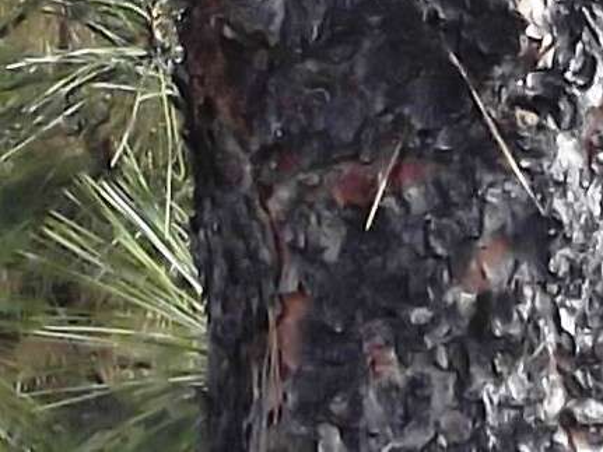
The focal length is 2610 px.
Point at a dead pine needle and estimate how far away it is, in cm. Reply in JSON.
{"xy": [494, 129], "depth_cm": 156.2}
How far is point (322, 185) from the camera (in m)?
1.576
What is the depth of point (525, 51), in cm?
157.1
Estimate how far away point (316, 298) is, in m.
1.575
